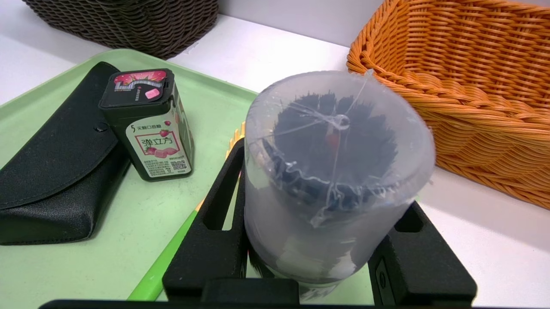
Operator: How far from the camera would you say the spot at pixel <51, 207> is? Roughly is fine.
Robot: 18 centimeters.
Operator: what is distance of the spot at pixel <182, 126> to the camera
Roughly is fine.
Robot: 20 centimeters.
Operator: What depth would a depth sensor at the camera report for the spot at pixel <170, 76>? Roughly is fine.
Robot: 19 centimeters.
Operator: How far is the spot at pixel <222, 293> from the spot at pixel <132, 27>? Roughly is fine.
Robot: 33 centimeters.
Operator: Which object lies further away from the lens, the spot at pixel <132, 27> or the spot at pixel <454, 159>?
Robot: The spot at pixel <132, 27>.
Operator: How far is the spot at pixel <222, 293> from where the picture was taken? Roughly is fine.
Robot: 6 centimeters.
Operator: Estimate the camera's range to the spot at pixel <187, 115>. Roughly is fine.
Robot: 28 centimeters.
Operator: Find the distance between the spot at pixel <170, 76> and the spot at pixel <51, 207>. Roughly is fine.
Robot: 12 centimeters.
